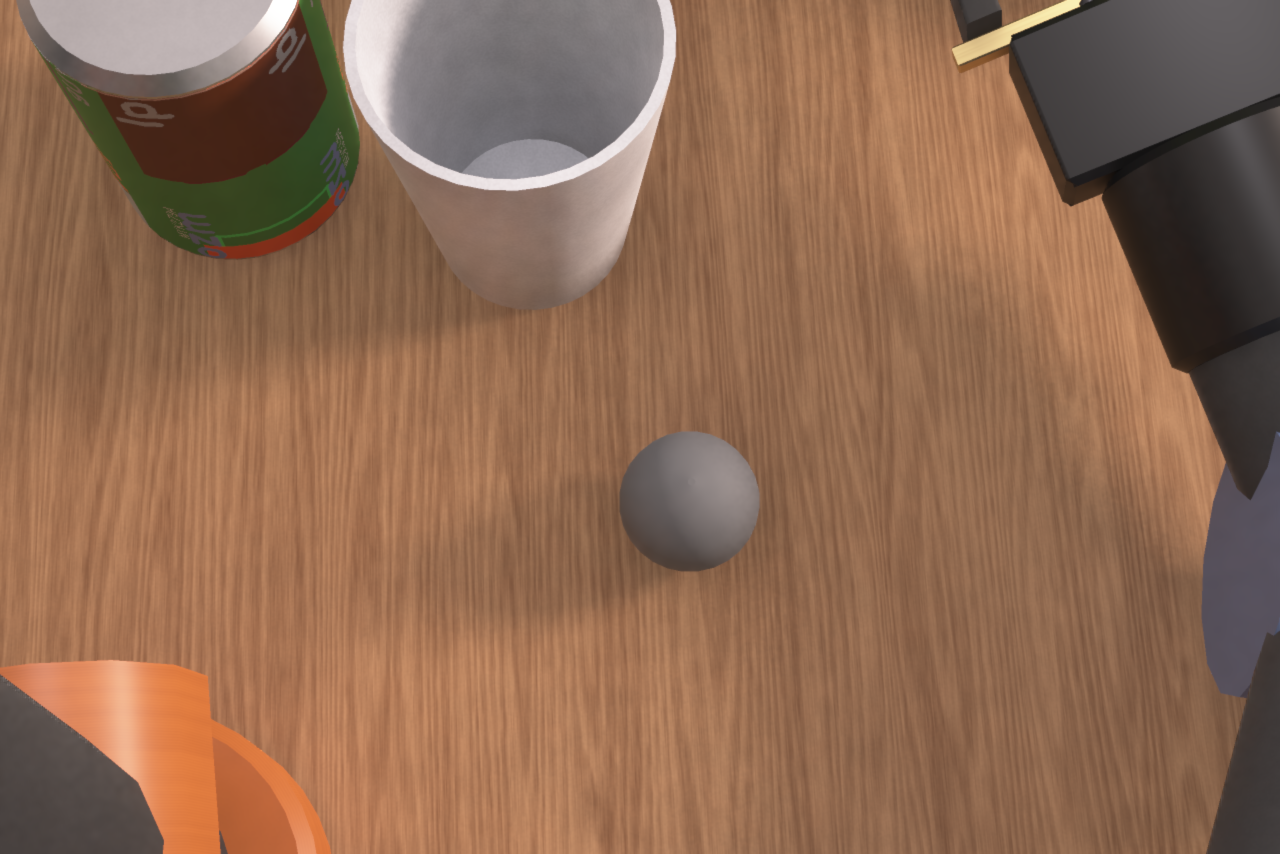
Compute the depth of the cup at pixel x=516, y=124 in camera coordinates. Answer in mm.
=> ~556 millimetres.
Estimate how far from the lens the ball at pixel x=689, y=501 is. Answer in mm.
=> ~491 millimetres.
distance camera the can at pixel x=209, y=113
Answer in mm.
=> ~466 millimetres.
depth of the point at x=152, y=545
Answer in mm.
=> ~527 millimetres.
